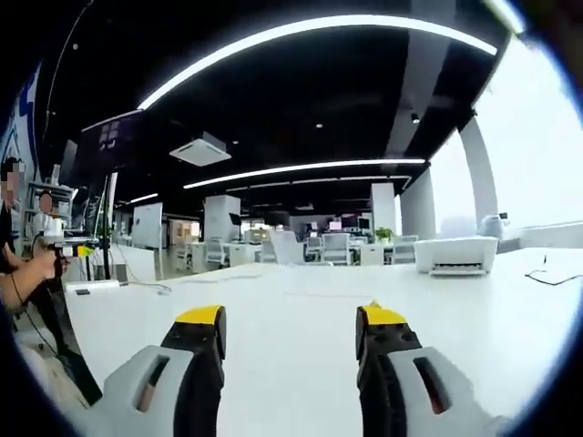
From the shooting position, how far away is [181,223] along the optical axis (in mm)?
4982

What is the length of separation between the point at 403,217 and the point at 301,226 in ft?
12.026

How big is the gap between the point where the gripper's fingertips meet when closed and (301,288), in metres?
0.560

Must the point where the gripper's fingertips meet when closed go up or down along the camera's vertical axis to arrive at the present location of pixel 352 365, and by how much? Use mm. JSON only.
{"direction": "down", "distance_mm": 141}

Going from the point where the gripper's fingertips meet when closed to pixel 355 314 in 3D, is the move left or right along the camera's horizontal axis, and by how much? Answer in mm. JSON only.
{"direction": "right", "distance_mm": 139}

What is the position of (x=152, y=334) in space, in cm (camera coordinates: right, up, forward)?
(-24.6, -20.1, 23.0)

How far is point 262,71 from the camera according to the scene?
1731mm

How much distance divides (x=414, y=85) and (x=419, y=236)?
4.138 meters

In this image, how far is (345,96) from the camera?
7.008ft

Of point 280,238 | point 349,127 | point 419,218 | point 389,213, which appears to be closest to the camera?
point 280,238

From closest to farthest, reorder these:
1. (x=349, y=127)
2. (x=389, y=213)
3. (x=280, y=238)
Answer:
1. (x=280, y=238)
2. (x=349, y=127)
3. (x=389, y=213)

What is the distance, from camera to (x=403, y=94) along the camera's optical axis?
1864 mm

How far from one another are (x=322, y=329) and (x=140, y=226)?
302.1cm

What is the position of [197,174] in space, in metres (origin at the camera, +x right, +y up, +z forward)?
(-2.482, 1.255, 4.568)

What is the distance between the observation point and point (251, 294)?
0.571m

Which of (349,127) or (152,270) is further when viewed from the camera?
(349,127)

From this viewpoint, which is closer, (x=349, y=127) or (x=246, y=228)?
(x=349, y=127)

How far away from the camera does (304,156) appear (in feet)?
13.345

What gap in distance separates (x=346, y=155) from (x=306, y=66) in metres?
2.554

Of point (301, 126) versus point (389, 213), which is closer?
point (301, 126)

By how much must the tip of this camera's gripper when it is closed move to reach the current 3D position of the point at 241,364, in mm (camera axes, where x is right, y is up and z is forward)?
(-79, -142, 77)

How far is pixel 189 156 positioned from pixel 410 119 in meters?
4.079

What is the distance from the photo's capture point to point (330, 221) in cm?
564.1

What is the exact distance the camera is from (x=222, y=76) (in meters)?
1.734

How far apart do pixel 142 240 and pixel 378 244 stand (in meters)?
3.857

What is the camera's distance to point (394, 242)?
2.822 meters

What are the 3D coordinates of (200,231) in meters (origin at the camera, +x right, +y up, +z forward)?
(-2.736, -0.310, 5.402)
